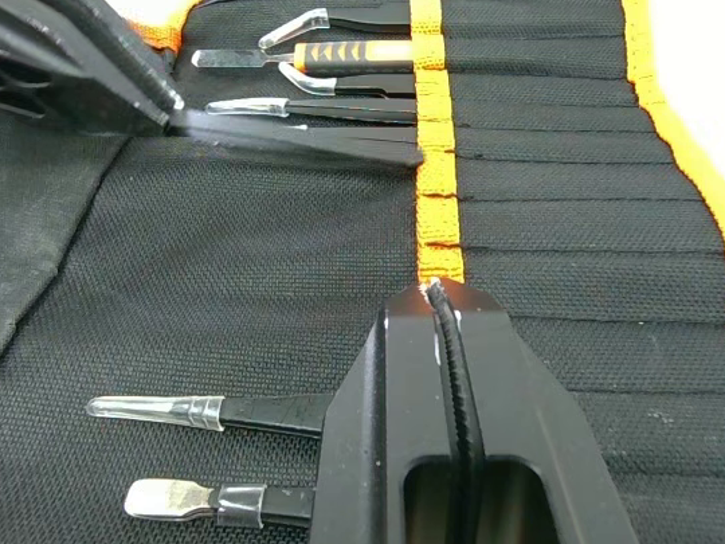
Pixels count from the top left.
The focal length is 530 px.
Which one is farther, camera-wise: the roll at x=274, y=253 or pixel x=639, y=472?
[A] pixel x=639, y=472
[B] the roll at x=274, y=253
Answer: [B] the roll at x=274, y=253
